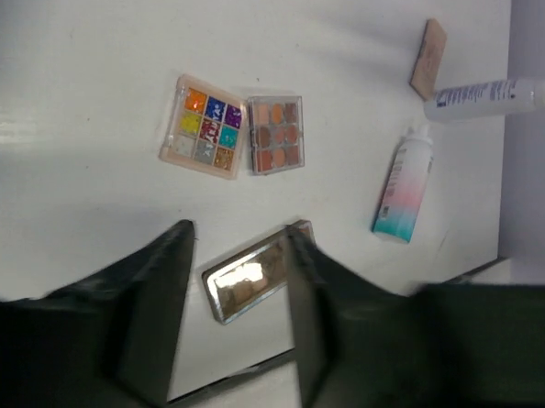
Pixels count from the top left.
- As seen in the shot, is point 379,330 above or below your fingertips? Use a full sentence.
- Point 379,330 appears below the fingertips in the shot.
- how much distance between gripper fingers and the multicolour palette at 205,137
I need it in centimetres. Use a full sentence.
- From the fingertips, the distance to the multicolour palette at 205,137 comes to 17.1 centimetres.
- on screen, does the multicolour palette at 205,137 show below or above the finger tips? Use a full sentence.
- The multicolour palette at 205,137 appears above the finger tips in the image.
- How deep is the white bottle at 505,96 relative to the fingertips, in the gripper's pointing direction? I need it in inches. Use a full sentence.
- The forward offset of the white bottle at 505,96 from the gripper's fingertips along the tool axis is 11.1 inches.
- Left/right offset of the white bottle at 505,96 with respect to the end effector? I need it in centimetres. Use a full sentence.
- Laterally, the white bottle at 505,96 lies away from the gripper tips by 31.0 centimetres right.
